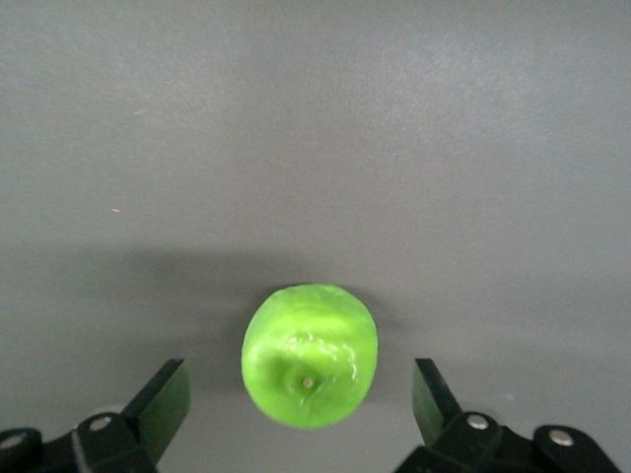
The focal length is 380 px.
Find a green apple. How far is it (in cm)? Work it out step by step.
Location: (310, 344)
Opposite edges: (242, 356), (377, 356)
Span in the image = 377 - 242 = 135 px
Real span ≈ 6.9 cm
Depth = focal length × real span / span in the image = 380 × 6.9 / 135 = 19.4 cm
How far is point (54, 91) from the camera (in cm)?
23.2
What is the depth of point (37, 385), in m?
0.26
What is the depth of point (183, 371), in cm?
14.9
